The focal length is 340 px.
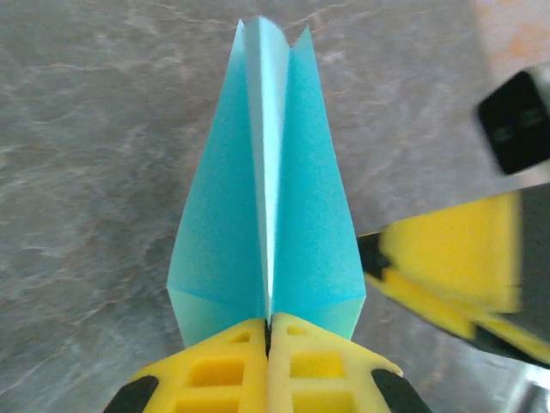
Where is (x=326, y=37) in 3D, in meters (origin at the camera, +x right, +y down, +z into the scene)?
(0.040, -0.123, 0.244)

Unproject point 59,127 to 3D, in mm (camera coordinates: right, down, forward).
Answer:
(-81, -31, 129)

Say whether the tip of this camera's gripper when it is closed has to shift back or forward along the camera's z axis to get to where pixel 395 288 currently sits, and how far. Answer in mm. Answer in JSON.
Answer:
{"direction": "forward", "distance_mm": 54}

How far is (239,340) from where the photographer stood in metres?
0.08

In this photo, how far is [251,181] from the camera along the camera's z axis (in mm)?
101

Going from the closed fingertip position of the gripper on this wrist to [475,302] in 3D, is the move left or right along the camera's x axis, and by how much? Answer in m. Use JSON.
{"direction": "right", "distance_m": 0.055}

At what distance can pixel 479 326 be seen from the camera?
0.468 feet

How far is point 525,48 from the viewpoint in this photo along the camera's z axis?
0.49 meters

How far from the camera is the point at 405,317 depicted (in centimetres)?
24.9

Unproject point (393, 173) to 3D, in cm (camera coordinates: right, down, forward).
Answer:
(9.8, -2.7, 26.9)

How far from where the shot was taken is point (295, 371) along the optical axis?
0.223 ft

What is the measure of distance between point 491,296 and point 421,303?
0.06 metres

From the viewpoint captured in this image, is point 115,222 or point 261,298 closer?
point 261,298

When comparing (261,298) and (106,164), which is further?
(106,164)

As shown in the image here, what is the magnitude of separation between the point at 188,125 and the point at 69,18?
0.06 metres

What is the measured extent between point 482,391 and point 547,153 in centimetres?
25.5

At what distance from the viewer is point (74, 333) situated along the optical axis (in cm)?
12.1

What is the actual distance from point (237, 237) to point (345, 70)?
0.20 metres

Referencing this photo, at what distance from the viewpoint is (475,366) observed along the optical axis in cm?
30.4

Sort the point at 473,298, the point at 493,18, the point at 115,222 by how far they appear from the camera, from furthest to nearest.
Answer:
the point at 493,18 → the point at 115,222 → the point at 473,298

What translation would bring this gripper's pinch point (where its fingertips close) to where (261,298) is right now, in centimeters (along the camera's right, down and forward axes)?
(-0.4, -0.9, 0.2)

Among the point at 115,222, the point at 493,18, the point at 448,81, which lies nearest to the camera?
the point at 115,222

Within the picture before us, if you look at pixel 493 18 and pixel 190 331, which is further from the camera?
pixel 493 18

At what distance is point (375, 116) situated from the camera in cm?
26.6

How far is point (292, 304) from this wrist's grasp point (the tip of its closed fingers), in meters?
0.01

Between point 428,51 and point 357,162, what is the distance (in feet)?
0.65

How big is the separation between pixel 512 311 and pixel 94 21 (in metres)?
0.18
